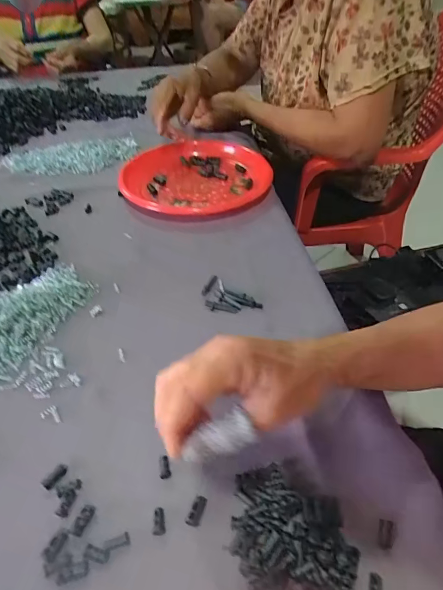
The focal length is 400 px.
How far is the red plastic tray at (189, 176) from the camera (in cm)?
62.6
